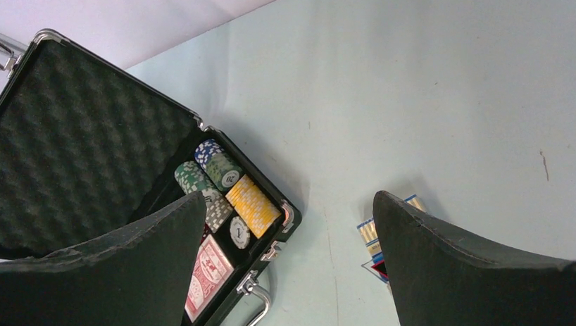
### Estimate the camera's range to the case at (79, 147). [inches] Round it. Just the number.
15

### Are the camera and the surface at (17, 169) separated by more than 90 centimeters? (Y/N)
N

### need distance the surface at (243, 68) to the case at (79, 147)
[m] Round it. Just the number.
0.26

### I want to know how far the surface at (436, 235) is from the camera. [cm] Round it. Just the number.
9

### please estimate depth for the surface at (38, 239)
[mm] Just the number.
421

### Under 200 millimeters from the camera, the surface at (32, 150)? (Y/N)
N

